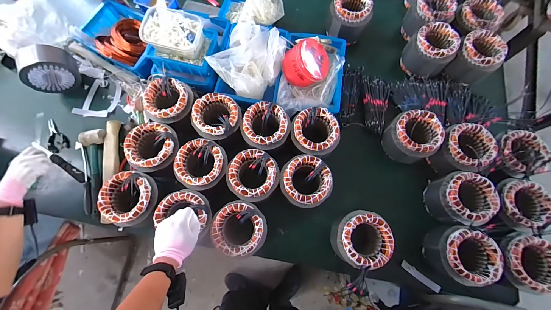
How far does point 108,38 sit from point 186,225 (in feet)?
2.514

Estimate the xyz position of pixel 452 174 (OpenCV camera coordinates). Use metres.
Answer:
(0.518, 0.057, 0.688)

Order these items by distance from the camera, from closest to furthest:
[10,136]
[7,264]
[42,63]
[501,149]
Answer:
[7,264] < [501,149] < [42,63] < [10,136]

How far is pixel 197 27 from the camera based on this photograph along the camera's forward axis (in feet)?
2.308

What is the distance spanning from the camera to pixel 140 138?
27.71 inches

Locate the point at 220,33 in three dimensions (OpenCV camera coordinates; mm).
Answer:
(-200, -443, 858)

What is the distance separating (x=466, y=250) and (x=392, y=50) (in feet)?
2.448

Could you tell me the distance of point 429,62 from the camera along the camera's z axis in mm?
814

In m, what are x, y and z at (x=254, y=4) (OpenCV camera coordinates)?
(-0.070, -0.515, 0.805)

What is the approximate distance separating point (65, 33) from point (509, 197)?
157.4 centimetres

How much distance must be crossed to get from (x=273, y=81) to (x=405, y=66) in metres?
0.526

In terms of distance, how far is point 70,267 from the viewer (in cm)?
139.5

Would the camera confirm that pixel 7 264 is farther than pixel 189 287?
No

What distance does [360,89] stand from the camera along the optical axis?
33.44 inches

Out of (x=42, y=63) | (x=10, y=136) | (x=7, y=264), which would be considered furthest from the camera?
(x=10, y=136)

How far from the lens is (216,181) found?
0.686 meters

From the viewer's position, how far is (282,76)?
777 mm

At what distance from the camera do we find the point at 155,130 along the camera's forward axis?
692mm

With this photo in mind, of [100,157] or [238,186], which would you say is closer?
[238,186]

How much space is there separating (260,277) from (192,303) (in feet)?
1.376

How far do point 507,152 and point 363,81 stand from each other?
0.471 meters

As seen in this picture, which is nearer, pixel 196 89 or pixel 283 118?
pixel 283 118

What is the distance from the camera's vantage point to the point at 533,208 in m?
0.699
